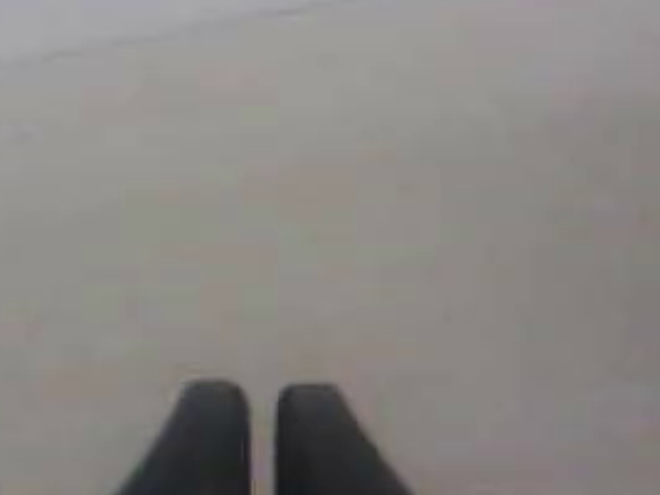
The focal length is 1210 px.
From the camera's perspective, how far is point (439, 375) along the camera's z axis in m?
0.317

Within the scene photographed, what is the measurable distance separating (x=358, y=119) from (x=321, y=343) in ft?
0.402

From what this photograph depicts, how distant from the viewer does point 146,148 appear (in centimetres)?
44.2

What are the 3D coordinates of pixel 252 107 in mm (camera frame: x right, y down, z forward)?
(-29, -53, 455)

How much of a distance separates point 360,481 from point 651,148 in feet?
1.020

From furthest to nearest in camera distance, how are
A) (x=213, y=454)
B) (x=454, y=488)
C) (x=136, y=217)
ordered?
(x=136, y=217) > (x=454, y=488) > (x=213, y=454)

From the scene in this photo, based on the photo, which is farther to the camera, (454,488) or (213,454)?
(454,488)

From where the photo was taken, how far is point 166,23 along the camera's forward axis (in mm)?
502

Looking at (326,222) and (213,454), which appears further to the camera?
(326,222)

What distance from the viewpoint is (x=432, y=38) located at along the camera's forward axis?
1.567 feet

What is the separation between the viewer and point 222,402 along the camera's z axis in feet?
0.368

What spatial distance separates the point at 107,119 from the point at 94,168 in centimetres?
3.6

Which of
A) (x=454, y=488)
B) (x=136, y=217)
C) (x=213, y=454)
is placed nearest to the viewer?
(x=213, y=454)

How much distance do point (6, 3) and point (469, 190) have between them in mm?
222

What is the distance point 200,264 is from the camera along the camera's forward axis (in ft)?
1.231

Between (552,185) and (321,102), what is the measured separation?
0.350 ft

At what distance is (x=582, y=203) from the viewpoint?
0.368 metres

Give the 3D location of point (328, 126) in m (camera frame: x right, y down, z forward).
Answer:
(0.000, -0.043, 0.433)

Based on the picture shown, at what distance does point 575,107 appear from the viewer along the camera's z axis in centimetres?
41.6

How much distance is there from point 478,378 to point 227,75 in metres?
0.211

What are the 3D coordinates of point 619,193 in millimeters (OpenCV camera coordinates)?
(87, -17, 369)

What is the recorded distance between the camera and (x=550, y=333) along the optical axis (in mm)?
323
